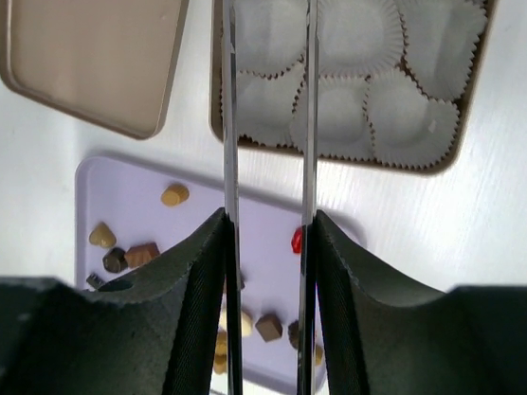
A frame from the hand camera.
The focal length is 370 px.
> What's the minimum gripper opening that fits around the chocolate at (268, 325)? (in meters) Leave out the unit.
0.023
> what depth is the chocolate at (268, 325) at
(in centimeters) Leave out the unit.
37.6
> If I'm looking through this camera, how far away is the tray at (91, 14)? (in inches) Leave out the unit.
13.3
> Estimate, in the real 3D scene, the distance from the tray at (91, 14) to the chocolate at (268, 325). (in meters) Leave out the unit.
0.344
